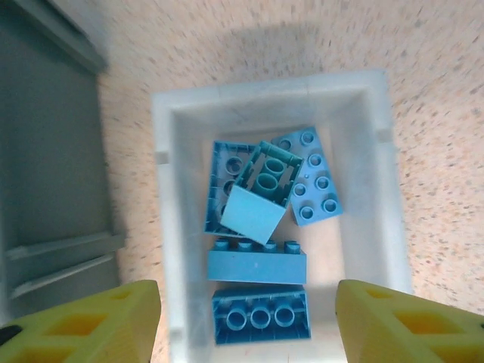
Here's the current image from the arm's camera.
distance from fingertips to the white bin located at (x=172, y=228) (cm) = 7
